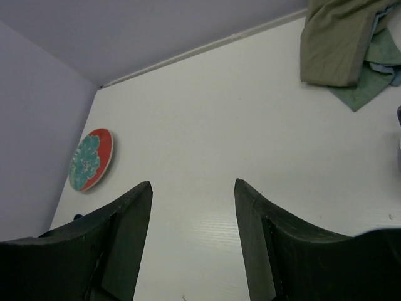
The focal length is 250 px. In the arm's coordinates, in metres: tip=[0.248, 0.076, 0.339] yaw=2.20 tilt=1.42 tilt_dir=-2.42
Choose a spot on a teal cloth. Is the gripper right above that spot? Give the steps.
Teal cloth: at (373, 75)
Spot straight below the gripper: (307, 248)
Gap right in the picture ≈ 0.164 m
Gap up in the picture ≈ 0.256 m
Picture right, in the arm's axes = (cos(yaw), sin(yaw)) = (cos(2.20), sin(2.20)) = (-0.589, 0.808)
Picture up, in the arm's axes = (-sin(yaw), cos(yaw)) = (-0.808, -0.589)
Move = gap right × picture right + gap up × picture up = 0.164 × (-0.589, 0.808) + 0.256 × (-0.808, -0.589) = (-0.303, -0.018) m
Goal = tip + move = (0.248, 0.076) + (-0.303, -0.018) = (-0.055, 0.058) m
Length of the move = √((-0.303)² + (-0.018)²) = 0.304 m
Lined up (within 0.02 m)? 0.304 ≥ 0.02, so no
